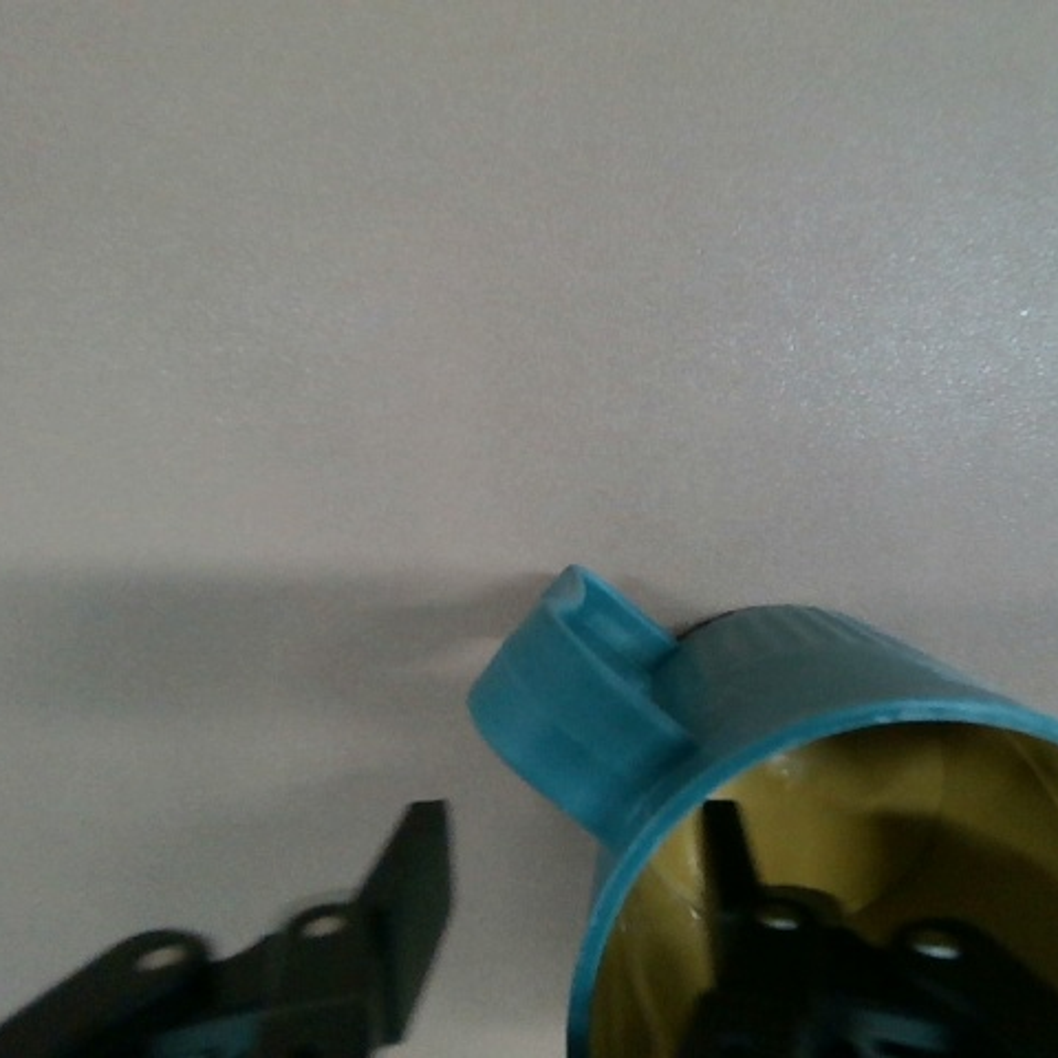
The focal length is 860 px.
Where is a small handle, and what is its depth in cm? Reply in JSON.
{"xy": [563, 704], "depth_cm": 11.3}
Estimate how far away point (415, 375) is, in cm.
18.4
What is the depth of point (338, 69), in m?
0.18
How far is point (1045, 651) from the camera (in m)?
0.19
